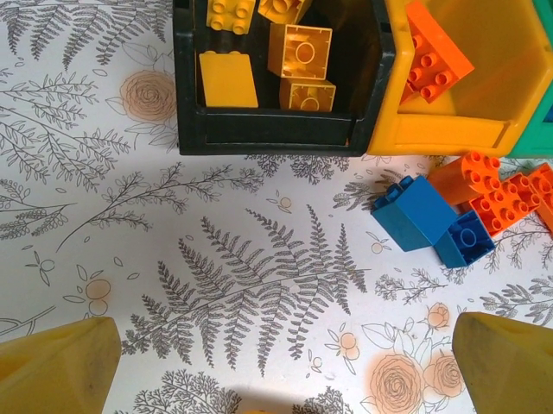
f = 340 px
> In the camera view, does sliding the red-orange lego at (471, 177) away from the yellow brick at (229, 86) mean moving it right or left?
Right
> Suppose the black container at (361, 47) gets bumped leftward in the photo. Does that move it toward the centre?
Yes
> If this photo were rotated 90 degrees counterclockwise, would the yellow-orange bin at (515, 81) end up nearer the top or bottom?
Top
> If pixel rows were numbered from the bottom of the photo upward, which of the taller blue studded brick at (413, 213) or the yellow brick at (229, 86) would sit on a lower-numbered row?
The taller blue studded brick
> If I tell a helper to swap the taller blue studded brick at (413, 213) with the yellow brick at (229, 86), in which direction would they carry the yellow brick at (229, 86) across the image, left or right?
Right
